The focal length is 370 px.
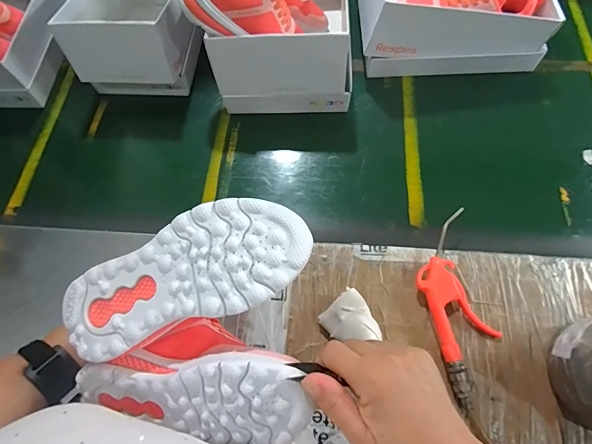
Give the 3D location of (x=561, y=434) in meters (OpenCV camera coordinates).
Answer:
(0.329, 0.262, 0.480)

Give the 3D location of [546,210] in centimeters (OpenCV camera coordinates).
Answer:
(40.6, -2.1, 60.9)

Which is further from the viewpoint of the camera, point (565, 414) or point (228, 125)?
point (228, 125)

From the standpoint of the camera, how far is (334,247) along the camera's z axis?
0.569 meters

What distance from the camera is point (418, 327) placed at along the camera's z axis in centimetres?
52.5

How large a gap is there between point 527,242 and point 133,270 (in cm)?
57.2

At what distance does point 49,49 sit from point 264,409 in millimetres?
816

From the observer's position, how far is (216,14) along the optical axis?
55.5 centimetres

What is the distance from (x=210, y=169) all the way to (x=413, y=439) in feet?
1.723

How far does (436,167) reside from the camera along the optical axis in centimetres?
64.8

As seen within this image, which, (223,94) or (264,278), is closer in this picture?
(264,278)

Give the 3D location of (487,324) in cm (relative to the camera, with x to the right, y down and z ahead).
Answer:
(26.1, 13.9, 52.0)

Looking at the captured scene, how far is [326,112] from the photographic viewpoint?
27.52 inches

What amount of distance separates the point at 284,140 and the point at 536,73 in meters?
0.505

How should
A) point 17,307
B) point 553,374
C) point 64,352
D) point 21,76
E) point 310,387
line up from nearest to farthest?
point 310,387, point 64,352, point 553,374, point 17,307, point 21,76

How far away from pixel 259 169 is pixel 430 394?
1.547ft

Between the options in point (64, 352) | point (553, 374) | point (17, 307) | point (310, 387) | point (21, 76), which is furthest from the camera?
point (21, 76)

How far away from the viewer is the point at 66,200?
2.198 ft

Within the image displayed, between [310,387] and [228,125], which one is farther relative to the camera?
[228,125]

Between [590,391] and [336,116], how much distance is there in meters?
0.538

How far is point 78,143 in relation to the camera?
70.7cm

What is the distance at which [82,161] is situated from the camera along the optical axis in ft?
2.275

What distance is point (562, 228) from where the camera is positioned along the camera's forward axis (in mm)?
597
